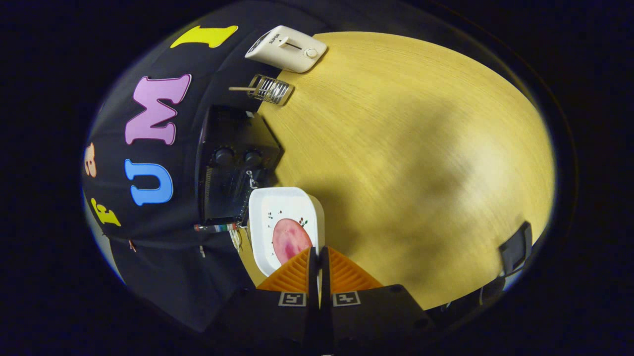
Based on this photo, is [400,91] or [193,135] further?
[193,135]

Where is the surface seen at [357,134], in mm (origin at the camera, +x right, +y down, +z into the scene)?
(55, -89, 236)

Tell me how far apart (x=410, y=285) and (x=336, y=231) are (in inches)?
6.67

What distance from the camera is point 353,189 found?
24.4 cm

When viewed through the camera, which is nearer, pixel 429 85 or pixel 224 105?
pixel 429 85

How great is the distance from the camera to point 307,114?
30.7 centimetres

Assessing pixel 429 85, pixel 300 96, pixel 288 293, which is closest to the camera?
pixel 288 293

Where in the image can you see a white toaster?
[287, 48]

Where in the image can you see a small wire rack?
(271, 89)

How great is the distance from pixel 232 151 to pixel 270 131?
0.15 meters

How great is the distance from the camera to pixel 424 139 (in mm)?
171

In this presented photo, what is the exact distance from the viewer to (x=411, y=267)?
17.9 cm

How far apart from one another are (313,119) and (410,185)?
0.23 m

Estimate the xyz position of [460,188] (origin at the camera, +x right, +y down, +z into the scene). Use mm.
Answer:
(167, 6, 142)

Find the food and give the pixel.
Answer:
[290, 240]

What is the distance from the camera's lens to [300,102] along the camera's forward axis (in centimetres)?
32.3

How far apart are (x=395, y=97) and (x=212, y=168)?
14.40 inches

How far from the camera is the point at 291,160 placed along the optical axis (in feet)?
1.12

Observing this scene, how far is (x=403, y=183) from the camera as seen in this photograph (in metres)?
0.19

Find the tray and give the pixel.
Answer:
(285, 202)

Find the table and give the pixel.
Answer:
[421,163]

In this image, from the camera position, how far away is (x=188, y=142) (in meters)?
0.50

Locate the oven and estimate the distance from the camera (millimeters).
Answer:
[233,165], 310 millimeters
